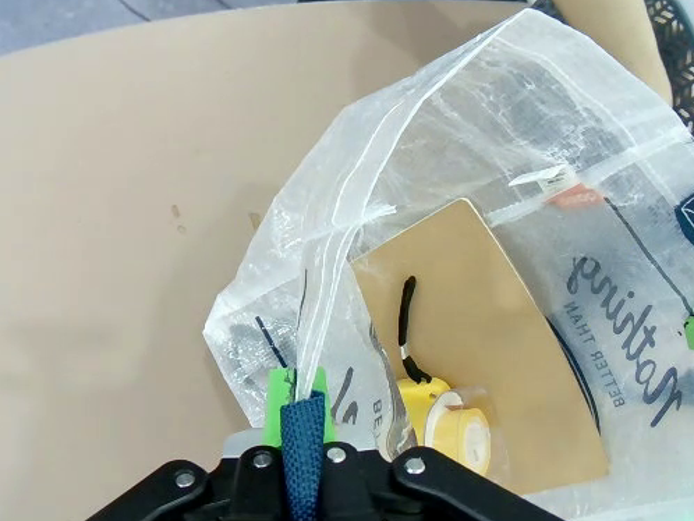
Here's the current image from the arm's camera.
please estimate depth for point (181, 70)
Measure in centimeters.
38.1 cm

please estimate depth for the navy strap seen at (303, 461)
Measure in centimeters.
10.9 cm

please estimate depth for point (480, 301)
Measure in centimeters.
22.1 cm

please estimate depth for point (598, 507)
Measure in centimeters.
22.6 cm

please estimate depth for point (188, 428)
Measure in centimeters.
32.9 cm

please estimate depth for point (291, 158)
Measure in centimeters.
39.4 cm

